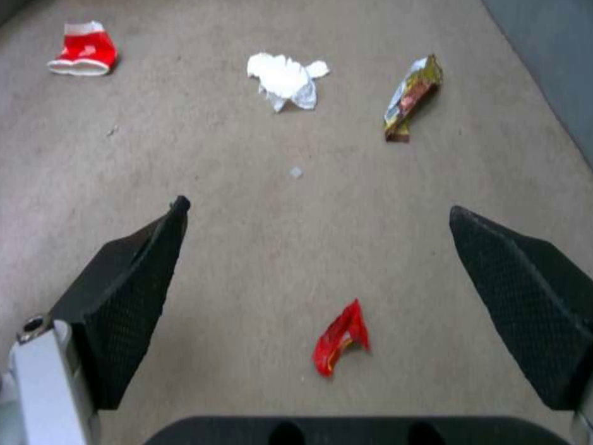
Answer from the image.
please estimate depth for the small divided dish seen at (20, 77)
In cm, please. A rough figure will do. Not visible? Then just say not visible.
not visible
From where the camera stands, is point (147, 45) or point (525, 254) closer?
Point (525, 254).
Does the photo show a red packet? Return a boolean.
True
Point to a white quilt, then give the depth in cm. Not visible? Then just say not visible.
not visible
What's the camera's distance to point (285, 386)? In cm, please. A rough figure will do.
~32 cm.
